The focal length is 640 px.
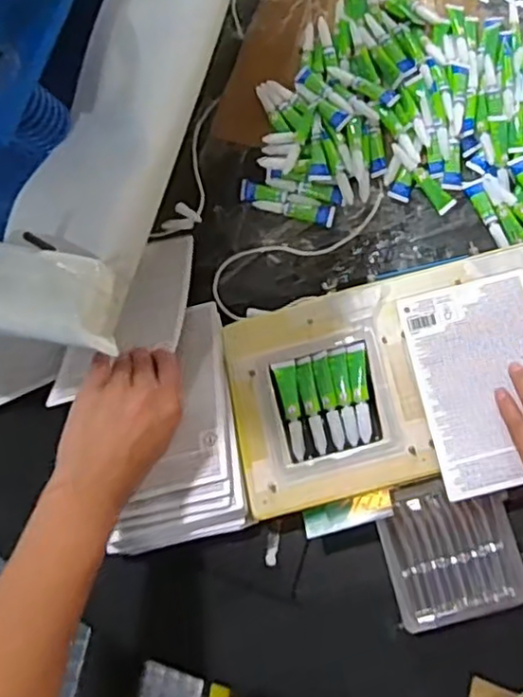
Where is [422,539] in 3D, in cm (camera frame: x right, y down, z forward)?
(13.5, 15.4, 54.4)

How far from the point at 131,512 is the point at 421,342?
0.894ft

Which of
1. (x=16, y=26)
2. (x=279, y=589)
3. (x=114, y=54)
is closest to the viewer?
(x=16, y=26)

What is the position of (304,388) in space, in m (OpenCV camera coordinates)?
(0.040, 0.032, 0.564)

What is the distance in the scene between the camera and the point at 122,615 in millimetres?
604

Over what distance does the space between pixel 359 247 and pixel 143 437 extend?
26.4 centimetres

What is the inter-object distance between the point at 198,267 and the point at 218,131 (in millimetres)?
151

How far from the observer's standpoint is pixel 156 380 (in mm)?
523

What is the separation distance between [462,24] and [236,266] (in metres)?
0.349

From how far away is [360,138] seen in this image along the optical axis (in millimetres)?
603

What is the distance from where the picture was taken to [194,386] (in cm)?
59.5

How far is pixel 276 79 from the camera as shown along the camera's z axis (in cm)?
65.3

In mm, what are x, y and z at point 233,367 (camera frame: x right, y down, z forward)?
(-21, 13, 580)

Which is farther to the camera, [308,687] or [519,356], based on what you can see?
[308,687]

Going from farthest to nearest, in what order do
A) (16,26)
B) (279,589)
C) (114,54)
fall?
1. (279,589)
2. (114,54)
3. (16,26)

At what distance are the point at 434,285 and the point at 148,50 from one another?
308mm

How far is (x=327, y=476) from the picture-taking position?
1.800 ft

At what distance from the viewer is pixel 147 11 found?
0.510 metres

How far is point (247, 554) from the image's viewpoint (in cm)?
58.7

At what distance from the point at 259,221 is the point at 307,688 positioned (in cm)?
41.4

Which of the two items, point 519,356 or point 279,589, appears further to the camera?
point 279,589

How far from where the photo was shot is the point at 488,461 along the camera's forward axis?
505mm

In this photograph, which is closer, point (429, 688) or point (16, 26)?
point (16, 26)
